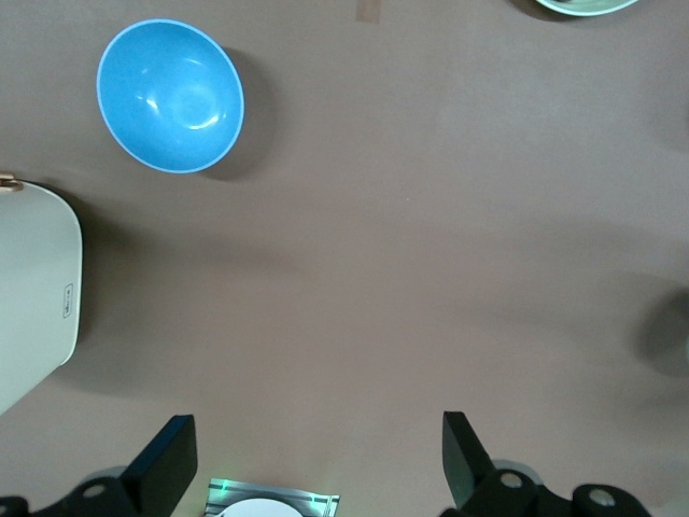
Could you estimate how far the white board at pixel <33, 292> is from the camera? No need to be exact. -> Approx. 40 centimeters
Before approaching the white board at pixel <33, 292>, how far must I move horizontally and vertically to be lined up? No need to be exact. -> Left 30 centimeters, up 1 centimeter
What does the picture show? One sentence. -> A gripper's view of a plain greyish-beige surface with a blue bowl at the upper left, a white rounded object at the left edge, and part of a pale green dish at the top right.
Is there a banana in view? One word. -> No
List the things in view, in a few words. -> Blue bowl, white board-like object, pale green dish edge, black gripper fingers, shiny item with white round top
